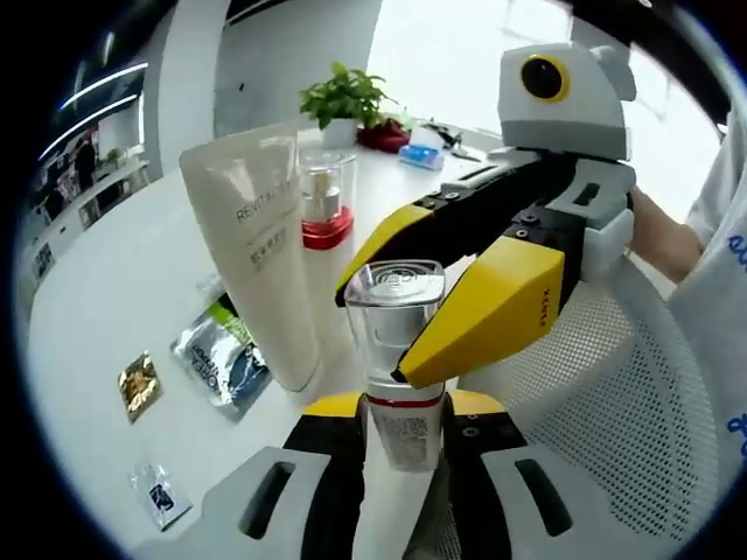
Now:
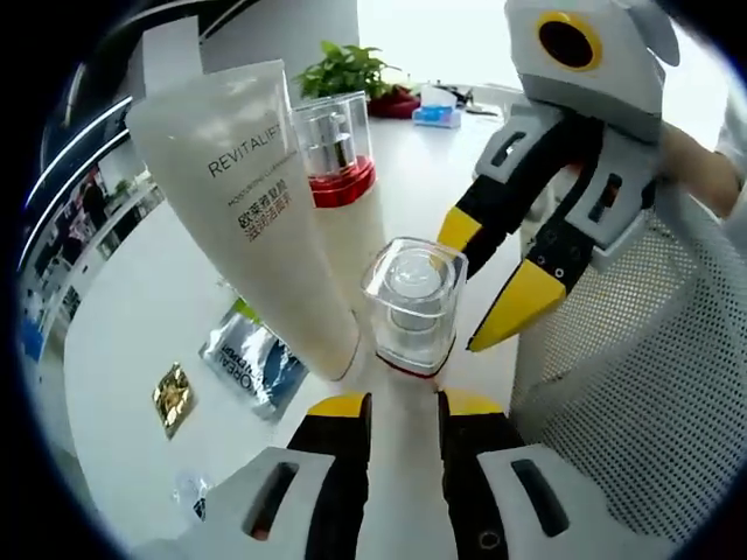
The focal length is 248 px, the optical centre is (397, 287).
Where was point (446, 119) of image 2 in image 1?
[429, 161]
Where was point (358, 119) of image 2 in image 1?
[348, 177]
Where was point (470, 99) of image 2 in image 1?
[458, 142]
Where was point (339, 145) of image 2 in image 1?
[329, 198]
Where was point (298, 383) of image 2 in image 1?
[259, 390]
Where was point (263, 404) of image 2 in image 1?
[226, 404]
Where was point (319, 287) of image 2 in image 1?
[297, 313]
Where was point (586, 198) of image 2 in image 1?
moved
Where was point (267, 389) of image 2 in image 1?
[232, 391]
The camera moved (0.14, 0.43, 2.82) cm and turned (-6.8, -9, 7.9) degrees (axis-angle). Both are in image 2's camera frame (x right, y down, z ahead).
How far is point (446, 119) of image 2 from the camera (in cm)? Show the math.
Match in image 1: (429, 161)
Lens distortion: too large to triangulate
Depth ≈ 60.6 cm
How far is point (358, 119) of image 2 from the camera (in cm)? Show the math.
Match in image 1: (348, 177)
Lens distortion: too large to triangulate
Depth ≈ 9.3 cm
